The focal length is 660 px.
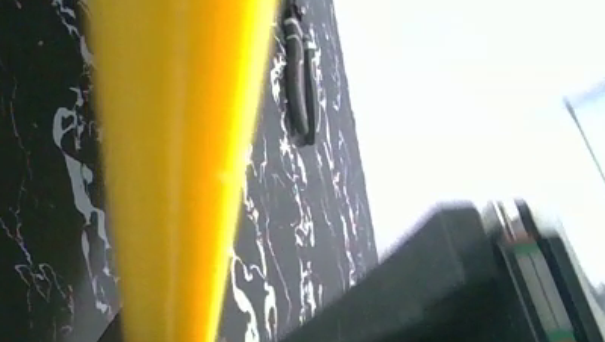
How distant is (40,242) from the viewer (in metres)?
0.244

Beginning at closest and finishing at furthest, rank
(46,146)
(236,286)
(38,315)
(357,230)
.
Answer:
(38,315) → (46,146) → (236,286) → (357,230)

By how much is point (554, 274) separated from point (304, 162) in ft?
1.371

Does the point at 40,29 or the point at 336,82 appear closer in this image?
the point at 40,29

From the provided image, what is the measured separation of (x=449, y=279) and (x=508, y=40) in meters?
0.665

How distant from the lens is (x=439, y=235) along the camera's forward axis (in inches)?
7.39

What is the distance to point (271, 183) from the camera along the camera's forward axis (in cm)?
49.8

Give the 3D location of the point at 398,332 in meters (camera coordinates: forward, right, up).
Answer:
(0.190, 0.026, -0.046)

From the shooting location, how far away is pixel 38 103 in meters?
0.262

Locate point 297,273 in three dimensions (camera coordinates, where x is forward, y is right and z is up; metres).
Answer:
(0.514, -0.005, -0.080)

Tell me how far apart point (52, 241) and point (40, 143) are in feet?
0.134

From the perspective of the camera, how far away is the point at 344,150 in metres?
0.720

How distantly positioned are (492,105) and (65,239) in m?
0.628

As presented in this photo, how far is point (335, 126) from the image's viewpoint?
703 mm

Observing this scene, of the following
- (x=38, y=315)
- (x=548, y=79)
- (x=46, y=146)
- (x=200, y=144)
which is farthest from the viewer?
(x=548, y=79)

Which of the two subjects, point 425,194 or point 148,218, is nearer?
point 148,218

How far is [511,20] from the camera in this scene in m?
0.796

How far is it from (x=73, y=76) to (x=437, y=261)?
0.609 ft

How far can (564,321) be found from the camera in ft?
0.542

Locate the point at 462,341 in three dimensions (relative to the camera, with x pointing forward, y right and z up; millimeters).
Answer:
(186, 43, -47)

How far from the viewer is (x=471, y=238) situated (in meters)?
0.183

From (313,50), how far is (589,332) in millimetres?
519

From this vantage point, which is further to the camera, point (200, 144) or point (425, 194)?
point (425, 194)
